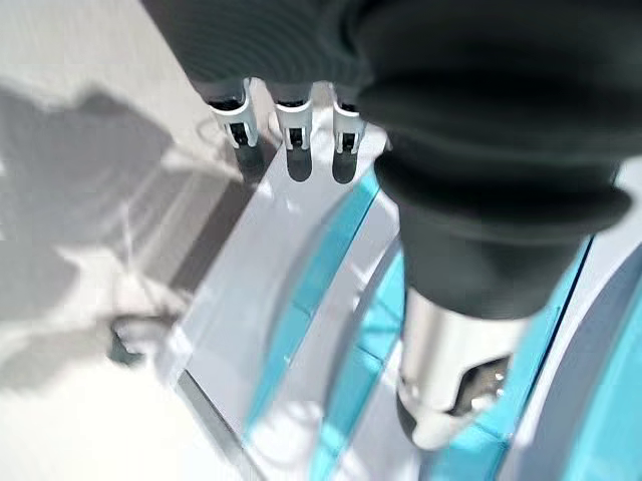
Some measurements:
What's the distance to point (322,251) from the camera position? Round it. The distance from the camera to point (322,251) comes out to 42 centimeters.
depth check: point (20,128) vs point (299,296), which is farther Of the two, point (20,128) and point (299,296), the farther is point (20,128).
Next, the distance between point (299,296) and point (258,374). Round it. Point (299,296) and point (258,374) sit about 11 centimeters from each other.
Along the viewing direction, how far away is point (268,190)? Round it. The range from the camera to point (268,190) is 58 centimeters.
Point (129,90) is how far from point (183,83)? Round it. Point (129,90) lies at a distance from point (183,83) of about 10 centimeters.
distance from point (20,128) to point (268,190)? Round it. As the crow flies, point (20,128) to point (268,190) is 40 centimeters.
I'd like the distance from the camera to point (258,374). Round it. The z-distance from the camera to point (258,374) is 39 centimeters.
Say the depth of point (129,90). Round it. Seen from the camera, point (129,90) lies at a depth of 58 centimeters.
